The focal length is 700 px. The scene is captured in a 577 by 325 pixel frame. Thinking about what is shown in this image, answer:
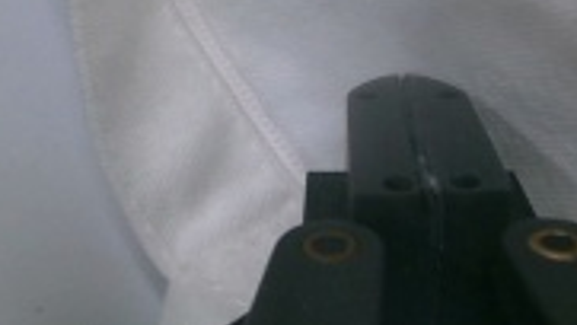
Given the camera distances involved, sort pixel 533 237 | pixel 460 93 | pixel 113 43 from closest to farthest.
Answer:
pixel 533 237
pixel 460 93
pixel 113 43

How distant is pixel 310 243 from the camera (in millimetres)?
73

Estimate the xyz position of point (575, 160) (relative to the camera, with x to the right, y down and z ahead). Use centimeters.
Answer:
(3.8, 0.0, 8.9)

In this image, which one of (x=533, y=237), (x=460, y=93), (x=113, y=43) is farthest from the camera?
(x=113, y=43)

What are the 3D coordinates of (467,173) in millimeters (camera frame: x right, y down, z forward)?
(20, 1, 78)

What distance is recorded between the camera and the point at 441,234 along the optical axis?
77 millimetres

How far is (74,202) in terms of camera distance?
0.415ft

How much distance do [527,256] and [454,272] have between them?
0.011 metres

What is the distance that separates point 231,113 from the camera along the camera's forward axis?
0.115m

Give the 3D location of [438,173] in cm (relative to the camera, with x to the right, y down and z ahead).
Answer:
(1.7, 0.1, 7.9)

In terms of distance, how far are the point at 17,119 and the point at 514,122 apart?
0.303 feet

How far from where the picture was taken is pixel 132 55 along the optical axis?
0.118 meters

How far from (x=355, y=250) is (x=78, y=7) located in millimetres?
72

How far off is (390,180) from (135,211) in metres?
0.045

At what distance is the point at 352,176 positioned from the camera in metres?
0.080

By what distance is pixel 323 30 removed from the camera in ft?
0.359

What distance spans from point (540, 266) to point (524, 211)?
0.55 inches

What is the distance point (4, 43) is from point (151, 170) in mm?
57

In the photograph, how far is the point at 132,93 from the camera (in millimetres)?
114

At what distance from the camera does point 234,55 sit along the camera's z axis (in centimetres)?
12.1

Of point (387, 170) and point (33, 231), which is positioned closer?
point (387, 170)

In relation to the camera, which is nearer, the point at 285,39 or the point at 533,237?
the point at 533,237

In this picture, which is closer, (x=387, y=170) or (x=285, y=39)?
(x=387, y=170)
